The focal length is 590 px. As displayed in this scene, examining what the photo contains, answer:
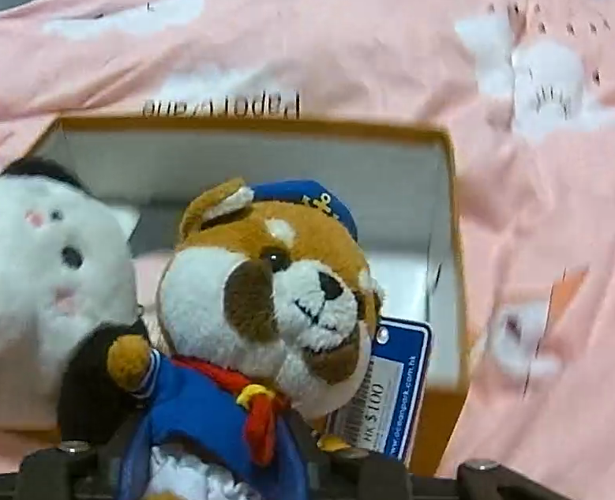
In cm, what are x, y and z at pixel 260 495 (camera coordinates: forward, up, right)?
(11.8, -5.3, -0.9)

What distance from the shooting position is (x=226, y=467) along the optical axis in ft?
0.39

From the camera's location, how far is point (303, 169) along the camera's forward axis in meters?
0.40

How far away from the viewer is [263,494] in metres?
0.12

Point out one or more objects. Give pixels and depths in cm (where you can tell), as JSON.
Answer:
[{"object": "fluffy white cat plush", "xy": [35, 266]}, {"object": "pink cotton duvet", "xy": [579, 196]}, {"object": "open rectangular cardboard box", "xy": [443, 196], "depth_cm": 35.2}, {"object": "russet-and-white red panda plush", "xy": [287, 297]}]

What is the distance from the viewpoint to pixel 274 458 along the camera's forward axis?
0.381ft

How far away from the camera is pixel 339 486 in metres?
0.09

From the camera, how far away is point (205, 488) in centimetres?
11.6

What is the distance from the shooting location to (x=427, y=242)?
391mm

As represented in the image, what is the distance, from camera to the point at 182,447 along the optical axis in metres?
0.12

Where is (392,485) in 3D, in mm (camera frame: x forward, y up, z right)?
(85, -36, 14)

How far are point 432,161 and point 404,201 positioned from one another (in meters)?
0.04

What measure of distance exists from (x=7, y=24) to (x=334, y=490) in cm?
70.3
